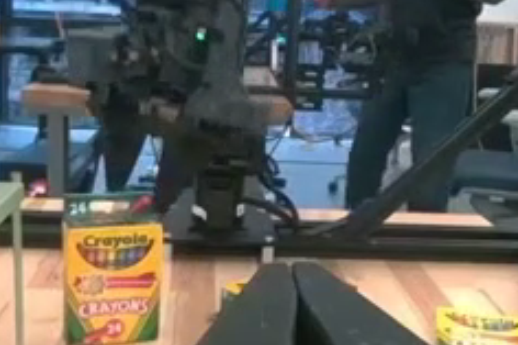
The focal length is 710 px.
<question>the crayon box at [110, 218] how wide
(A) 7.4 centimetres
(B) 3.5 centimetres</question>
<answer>A</answer>
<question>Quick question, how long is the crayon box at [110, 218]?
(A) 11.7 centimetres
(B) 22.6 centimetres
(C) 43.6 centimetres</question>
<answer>A</answer>
